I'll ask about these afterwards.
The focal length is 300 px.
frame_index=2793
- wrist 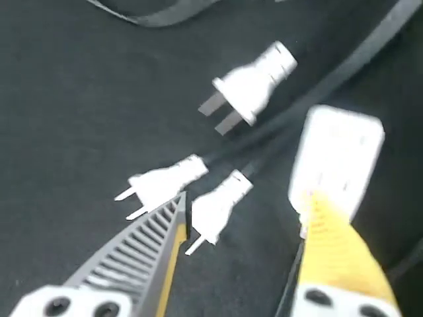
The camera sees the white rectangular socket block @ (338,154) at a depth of 13.6cm.
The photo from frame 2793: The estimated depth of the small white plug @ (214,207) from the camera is 15.5cm.
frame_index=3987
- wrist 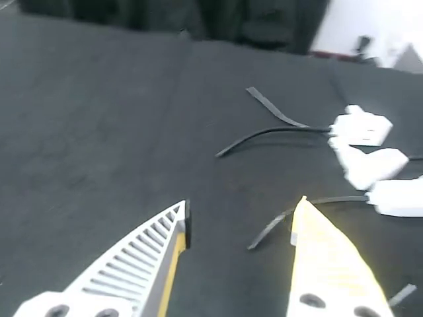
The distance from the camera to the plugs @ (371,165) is 27.5cm.
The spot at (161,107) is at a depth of 33.5cm.
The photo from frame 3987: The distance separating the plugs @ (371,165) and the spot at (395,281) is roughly 9.8cm.
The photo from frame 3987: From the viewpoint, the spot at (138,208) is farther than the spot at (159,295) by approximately 16.5cm.
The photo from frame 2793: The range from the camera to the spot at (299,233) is 15.8cm.
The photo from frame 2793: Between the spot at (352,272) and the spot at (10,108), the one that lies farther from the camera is the spot at (10,108).
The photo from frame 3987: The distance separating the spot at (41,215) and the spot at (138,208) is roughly 7.7cm.
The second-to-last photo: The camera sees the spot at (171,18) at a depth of 15.7cm.
